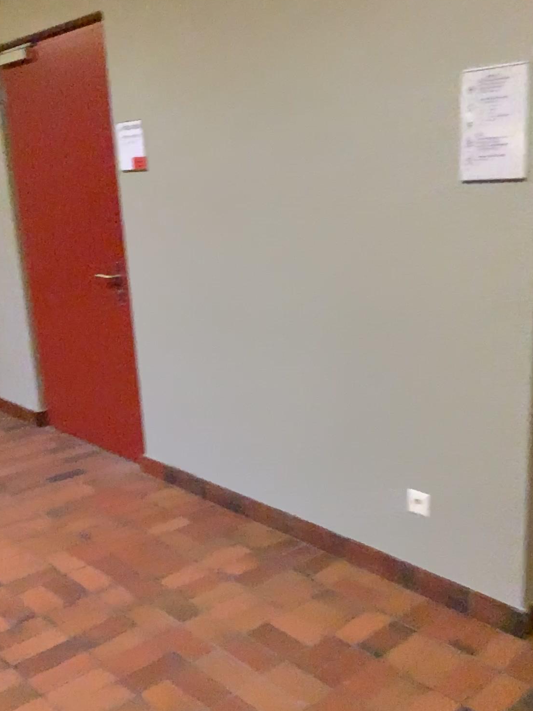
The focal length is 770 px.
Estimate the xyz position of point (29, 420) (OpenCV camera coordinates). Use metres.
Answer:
(-1.51, 0.42, 4.95)

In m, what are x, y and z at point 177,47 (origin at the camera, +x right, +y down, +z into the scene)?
(-0.36, -1.24, 3.17)

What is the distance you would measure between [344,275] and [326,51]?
2.43 feet

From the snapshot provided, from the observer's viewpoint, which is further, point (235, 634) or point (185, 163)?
point (185, 163)

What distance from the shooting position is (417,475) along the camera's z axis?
262cm

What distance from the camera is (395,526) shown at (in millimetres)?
2742

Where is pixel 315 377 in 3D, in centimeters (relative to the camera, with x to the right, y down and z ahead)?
(19, 8, 291)

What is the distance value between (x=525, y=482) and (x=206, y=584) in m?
1.22

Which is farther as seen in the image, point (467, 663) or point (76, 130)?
point (76, 130)

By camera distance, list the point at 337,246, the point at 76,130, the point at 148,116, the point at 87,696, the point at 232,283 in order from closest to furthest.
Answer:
the point at 87,696
the point at 337,246
the point at 232,283
the point at 148,116
the point at 76,130

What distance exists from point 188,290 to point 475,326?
4.86 ft

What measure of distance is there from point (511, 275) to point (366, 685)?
1.26 meters

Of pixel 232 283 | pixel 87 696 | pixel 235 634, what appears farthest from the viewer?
pixel 232 283

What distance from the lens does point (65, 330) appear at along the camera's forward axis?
4458mm

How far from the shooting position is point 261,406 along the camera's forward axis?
3.19 m

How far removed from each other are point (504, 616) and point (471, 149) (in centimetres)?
147

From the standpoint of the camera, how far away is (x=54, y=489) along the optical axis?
12.4 feet

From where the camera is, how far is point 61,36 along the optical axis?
3843mm

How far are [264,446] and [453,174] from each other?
142 cm

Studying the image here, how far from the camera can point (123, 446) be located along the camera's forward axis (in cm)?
417

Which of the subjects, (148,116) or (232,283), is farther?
(148,116)

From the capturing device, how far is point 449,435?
2483mm

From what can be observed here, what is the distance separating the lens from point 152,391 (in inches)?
151
